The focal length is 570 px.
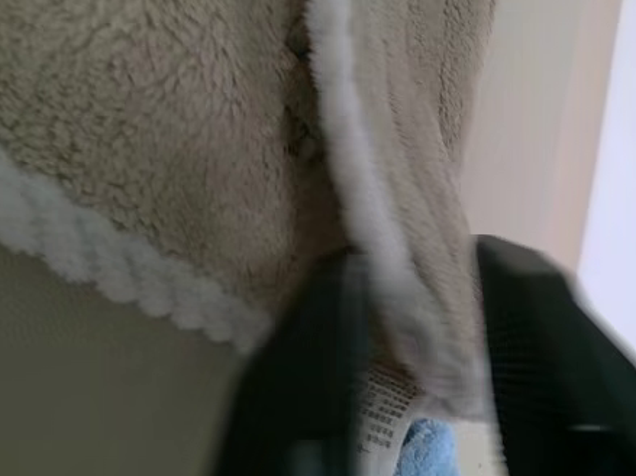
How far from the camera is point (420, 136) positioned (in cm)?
11.1

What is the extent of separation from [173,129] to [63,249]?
2.0 centimetres

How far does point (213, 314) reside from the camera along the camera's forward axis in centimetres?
9.0

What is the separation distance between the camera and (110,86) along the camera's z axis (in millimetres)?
70

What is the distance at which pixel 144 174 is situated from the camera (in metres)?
0.075

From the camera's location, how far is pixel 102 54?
68 mm

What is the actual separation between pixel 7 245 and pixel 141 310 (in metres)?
0.020

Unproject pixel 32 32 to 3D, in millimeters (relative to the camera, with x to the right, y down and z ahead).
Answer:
(-31, -23, 64)

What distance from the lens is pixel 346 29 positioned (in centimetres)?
8.4

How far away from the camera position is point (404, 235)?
0.088m

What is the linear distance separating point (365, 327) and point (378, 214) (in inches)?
0.77

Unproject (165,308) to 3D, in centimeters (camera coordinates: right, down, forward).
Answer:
(-2.2, 1.0, 8.5)

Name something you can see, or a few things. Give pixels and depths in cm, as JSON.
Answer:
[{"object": "towel", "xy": [122, 58], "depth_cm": 7.0}]

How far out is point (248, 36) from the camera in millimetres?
80
